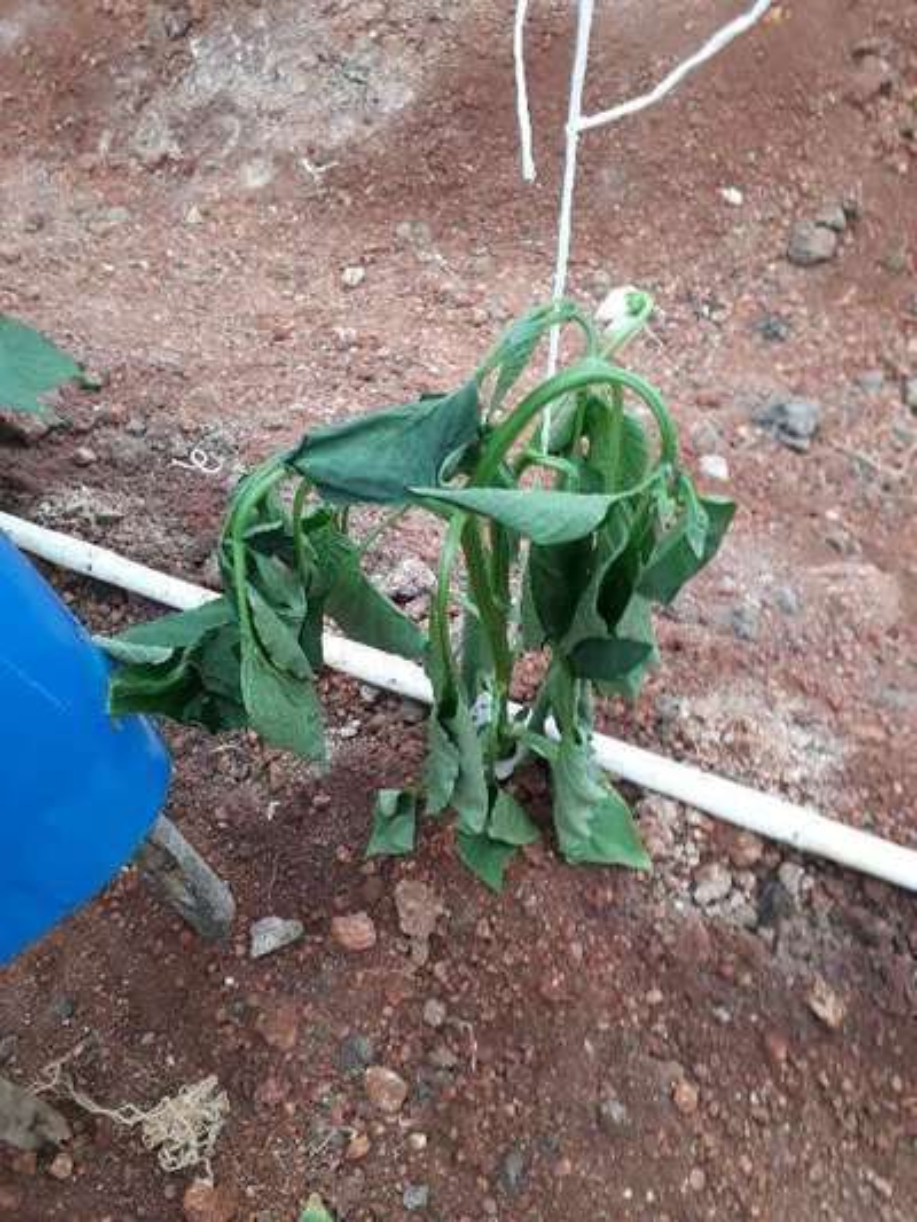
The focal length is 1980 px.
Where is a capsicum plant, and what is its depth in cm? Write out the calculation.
Position in the image: (507, 574)
Edge pixels: (113, 711), (677, 445)
Apparent size = sqrt((677 - 113)**2 + (711 - 445)**2) = 624 px
Physical size ~ 30.8 cm
Distance = focal length * physical size / apparent size = 1980 * 30.8 / 624 = 97.7 cm
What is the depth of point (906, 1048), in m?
1.194
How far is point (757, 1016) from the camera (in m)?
1.202
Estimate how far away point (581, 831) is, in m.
1.176
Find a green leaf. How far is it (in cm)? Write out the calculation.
Position in the image: (530, 510)
Edge pixels: (411, 489), (601, 521)
Apparent size = sqrt((601 - 411)**2 + (521 - 489)**2) = 193 px
Physical size ~ 8.5 cm
Distance = focal length * physical size / apparent size = 1980 * 8.5 / 193 = 87.2 cm
